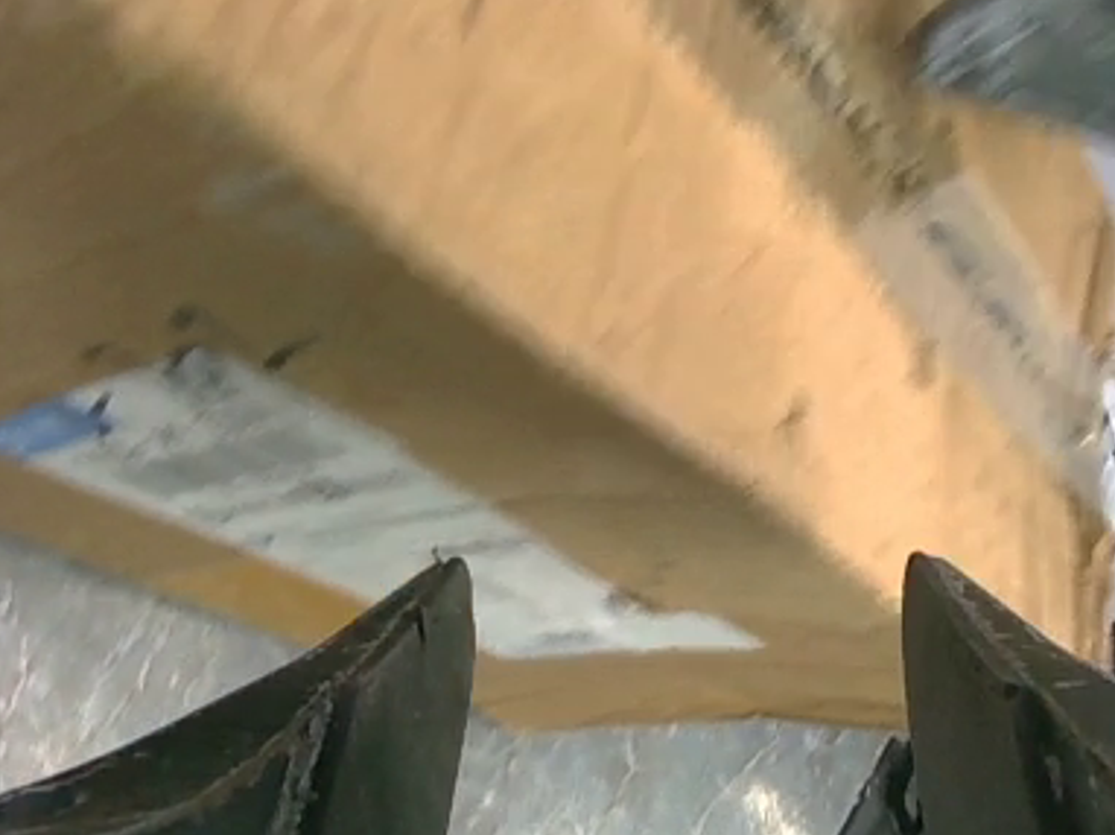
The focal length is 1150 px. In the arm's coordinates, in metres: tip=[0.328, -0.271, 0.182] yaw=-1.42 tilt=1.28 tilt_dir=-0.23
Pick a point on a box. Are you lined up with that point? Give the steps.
Box: at (316, 162)
Going straight down, the gripper lands at: (94, 638)
Gap right in the image ≈ -0.060 m, after correcting for the viewing angle (in raw pixels, the point is right of the landing spot)
Gap up in the image ≈ 0.035 m
Image right, in the arm's axes = (cos(yaw), sin(yaw)) = (cos(-1.42), sin(-1.42)) = (0.150, -0.989)
Image up, in the arm's axes = (-sin(yaw), cos(yaw)) = (0.989, 0.150)
Move = gap right × image right + gap up × image up = -0.060 × (0.150, -0.989) + 0.035 × (0.989, 0.150) = (0.026, 0.065) m
New position = tip + move = (0.328, -0.271) + (0.026, 0.065) = (0.354, -0.206) m
Distance to move = √(0.026² + 0.065²) = 0.070 m
Lined up (within 0.02 m)? 0.070 ≥ 0.02, so no
